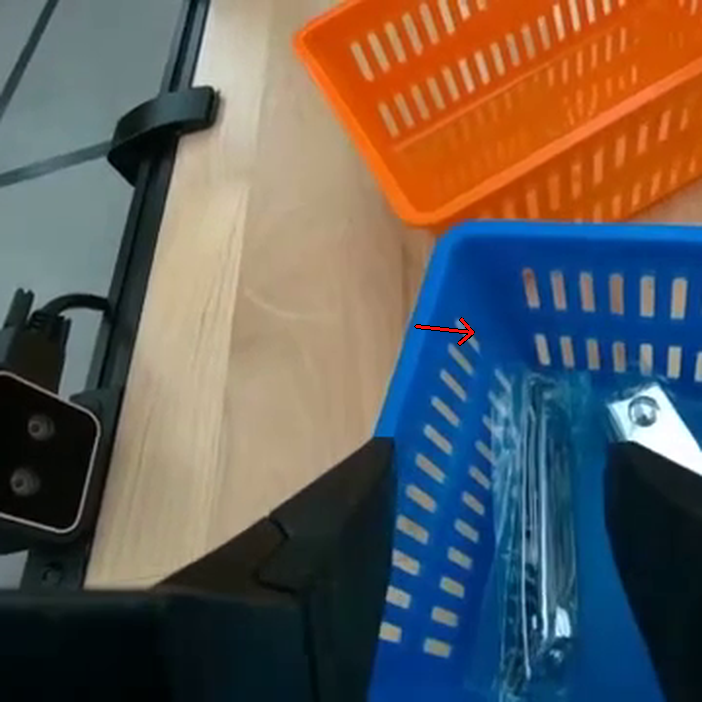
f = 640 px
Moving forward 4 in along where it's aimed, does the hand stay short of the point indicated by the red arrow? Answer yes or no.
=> No.
